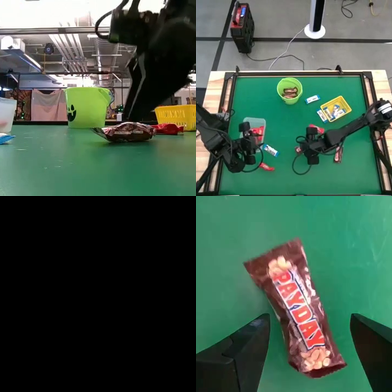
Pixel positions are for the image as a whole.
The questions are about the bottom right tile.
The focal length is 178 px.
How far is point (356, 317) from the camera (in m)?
0.100
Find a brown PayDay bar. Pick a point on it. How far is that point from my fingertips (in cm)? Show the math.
Where the fingertips would meet: pixel (315, 323), depth ≈ 10.9 cm
Brown PayDay bar: pixel (297, 317), depth ≈ 11.1 cm
Forward = object depth - fingertip depth = 11.1 - 10.9 = 0.2 cm
Right of the fingertips ≈ -1.1 cm
Down from the fingertips ≈ -0.4 cm
Straight-line distance = √(forward² + right² + down²) = √(0.2² + (-1.1)² + (-0.4)²) = 1.2 cm
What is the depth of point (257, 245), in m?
0.136
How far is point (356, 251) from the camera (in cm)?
14.8
